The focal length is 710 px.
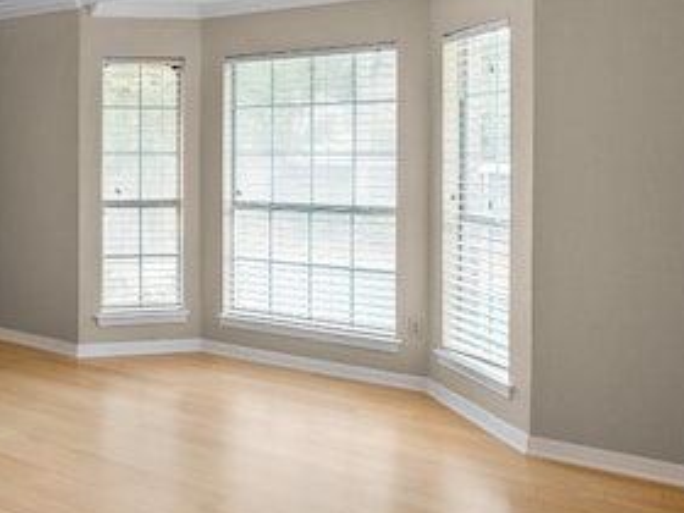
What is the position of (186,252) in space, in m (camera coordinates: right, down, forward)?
(-1.10, -0.02, 4.92)

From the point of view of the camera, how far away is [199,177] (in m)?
4.87

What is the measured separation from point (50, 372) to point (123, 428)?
3.57ft

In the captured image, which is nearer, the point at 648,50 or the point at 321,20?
the point at 648,50

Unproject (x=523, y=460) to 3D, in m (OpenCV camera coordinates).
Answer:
(0.77, 0.90, 3.66)

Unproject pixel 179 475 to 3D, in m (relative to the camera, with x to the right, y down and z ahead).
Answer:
(-0.73, 0.95, 3.17)

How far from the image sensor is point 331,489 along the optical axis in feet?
10.4

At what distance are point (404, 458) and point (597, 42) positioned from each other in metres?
2.06

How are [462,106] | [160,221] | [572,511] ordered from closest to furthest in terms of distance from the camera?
[572,511] → [462,106] → [160,221]

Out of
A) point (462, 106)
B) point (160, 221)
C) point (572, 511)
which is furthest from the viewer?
point (160, 221)

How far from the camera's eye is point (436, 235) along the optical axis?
173 inches

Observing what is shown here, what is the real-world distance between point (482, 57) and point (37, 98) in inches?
116

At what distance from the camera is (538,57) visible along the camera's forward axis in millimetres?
3449

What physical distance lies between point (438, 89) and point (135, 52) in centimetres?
202

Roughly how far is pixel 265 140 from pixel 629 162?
220cm

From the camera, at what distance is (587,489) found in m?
3.41

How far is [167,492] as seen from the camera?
3002mm

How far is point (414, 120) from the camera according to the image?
436 cm

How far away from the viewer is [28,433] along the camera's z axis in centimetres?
344

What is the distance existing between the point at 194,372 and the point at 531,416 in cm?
199

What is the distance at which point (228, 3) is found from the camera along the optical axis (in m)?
4.56

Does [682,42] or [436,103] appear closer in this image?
[682,42]

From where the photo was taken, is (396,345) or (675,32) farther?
(396,345)
